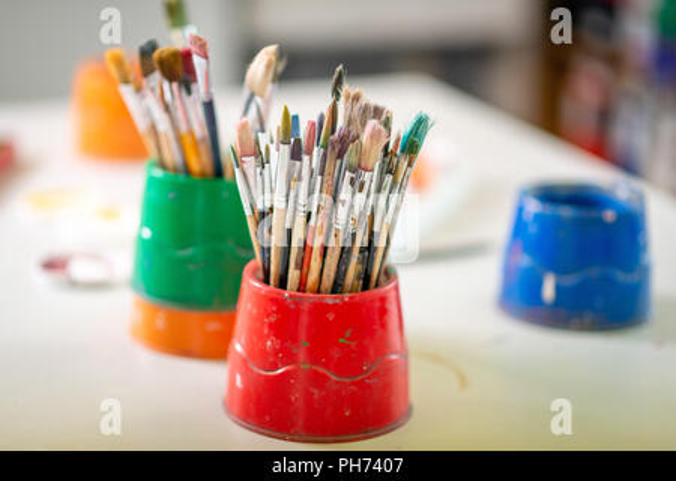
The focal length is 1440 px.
Let me know whether the blue plastic pot exceeds 8 cm in width. (Y/N)
Answer: Y
Let me know whether the green plastic cup at (x=191, y=242) exceeds 12 cm in width. (Y/N)
Answer: N
Let me know whether the red plastic cup at (x=317, y=363) exceeds 5 cm in width. (Y/N)
Answer: Y
